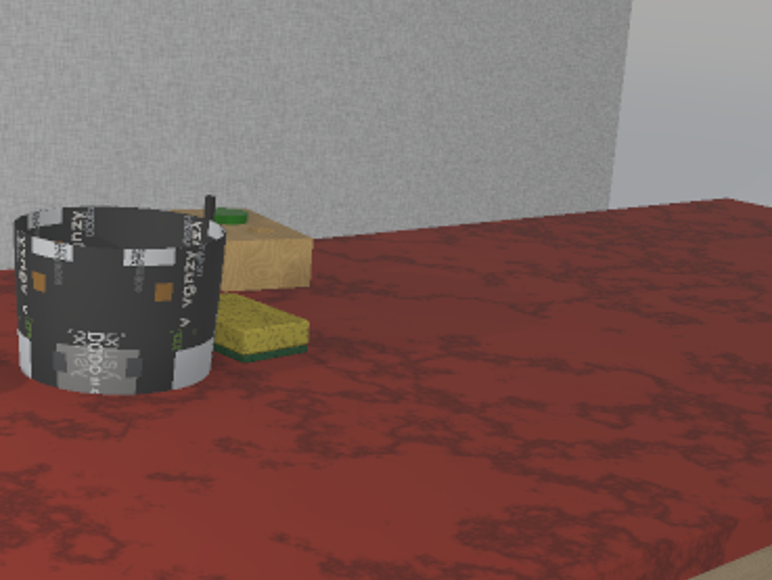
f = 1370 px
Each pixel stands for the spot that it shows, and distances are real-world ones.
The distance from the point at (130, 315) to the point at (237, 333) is 0.126 metres.
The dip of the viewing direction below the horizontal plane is 14 degrees.
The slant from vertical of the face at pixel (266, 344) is 1 degree.
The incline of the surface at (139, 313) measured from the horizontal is 86 degrees.
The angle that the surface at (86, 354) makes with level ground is 86 degrees.
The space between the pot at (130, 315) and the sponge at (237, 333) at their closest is 0.013 metres.
